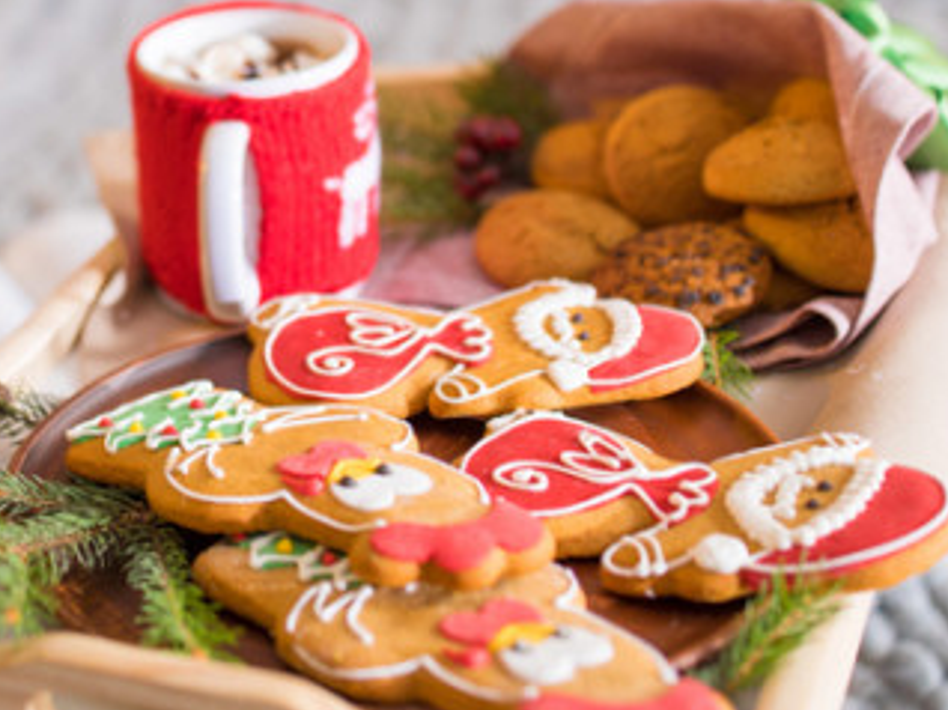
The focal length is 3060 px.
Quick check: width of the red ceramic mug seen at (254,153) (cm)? 9.6
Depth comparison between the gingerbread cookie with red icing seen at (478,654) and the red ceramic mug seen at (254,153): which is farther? red ceramic mug
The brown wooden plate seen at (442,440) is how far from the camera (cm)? 85.5
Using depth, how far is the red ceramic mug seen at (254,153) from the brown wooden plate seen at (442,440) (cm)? 11.2
